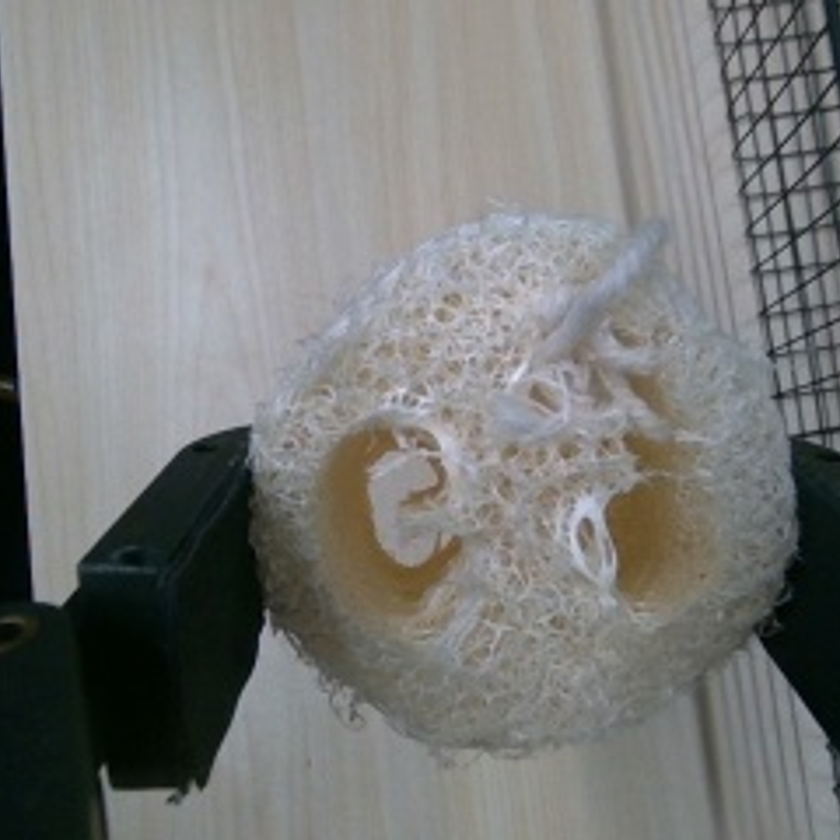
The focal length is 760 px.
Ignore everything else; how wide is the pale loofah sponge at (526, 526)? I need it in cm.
Approx. 5.4 centimetres.
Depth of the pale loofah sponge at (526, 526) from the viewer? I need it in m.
Approx. 0.072 metres.
